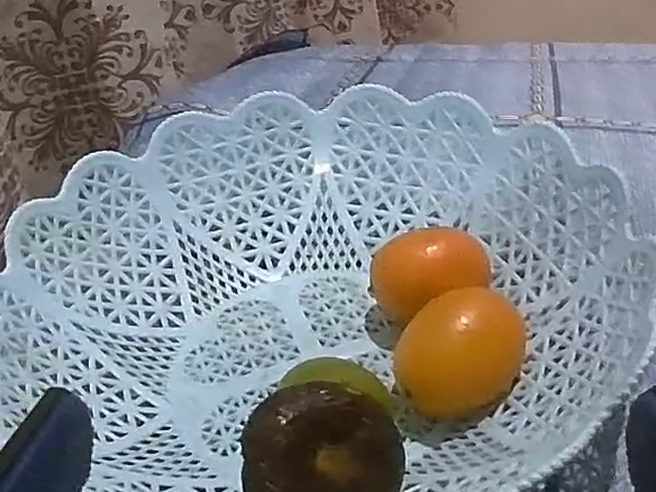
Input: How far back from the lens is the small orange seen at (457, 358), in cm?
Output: around 19.5 cm
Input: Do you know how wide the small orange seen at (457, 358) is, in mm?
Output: around 42 mm
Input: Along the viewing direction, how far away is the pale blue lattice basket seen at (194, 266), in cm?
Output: around 27.5 cm
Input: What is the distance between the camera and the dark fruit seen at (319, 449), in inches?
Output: around 6.0 in
